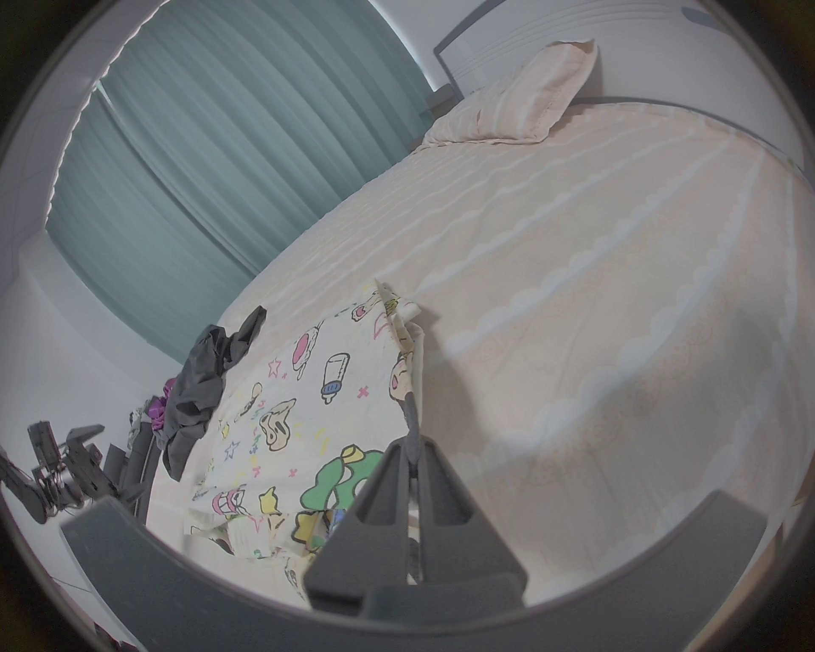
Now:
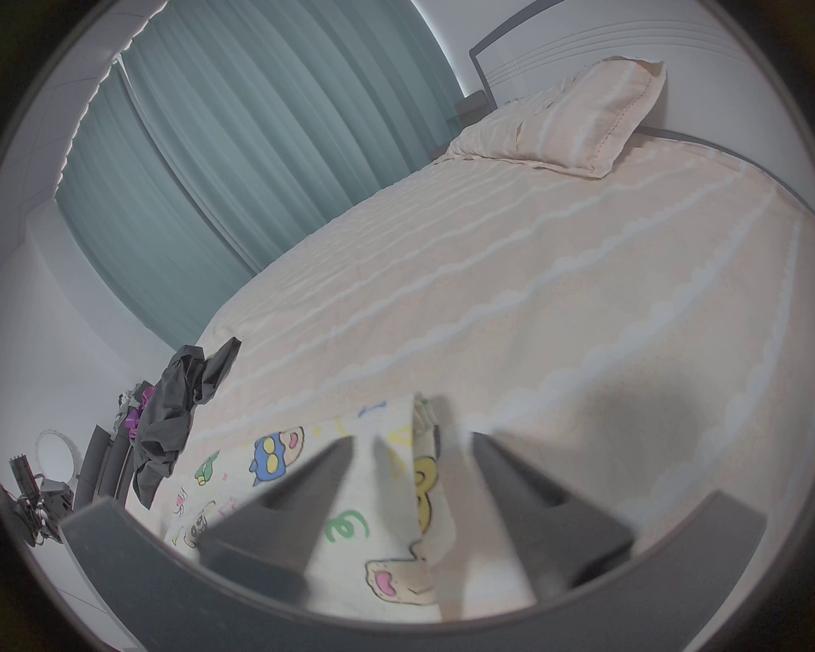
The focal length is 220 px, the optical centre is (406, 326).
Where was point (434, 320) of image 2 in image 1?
[426, 235]
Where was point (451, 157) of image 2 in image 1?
[427, 146]
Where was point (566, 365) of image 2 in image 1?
[503, 229]
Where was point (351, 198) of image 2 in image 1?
[340, 195]
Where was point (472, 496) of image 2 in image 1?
[460, 291]
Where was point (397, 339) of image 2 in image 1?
[403, 251]
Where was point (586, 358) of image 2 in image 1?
[514, 224]
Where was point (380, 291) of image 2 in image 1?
[386, 236]
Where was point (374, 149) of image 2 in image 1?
[356, 148]
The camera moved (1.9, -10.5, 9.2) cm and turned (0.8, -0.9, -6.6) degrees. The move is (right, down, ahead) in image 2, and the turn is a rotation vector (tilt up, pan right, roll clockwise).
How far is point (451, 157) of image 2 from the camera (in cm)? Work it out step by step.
Match in image 1: (427, 146)
Lens distortion: too large to triangulate
Depth by eye ≈ 65.6 cm
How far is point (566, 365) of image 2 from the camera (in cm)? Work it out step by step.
Match in image 1: (503, 229)
Lens distortion: too large to triangulate
Depth by eye ≈ 10.8 cm
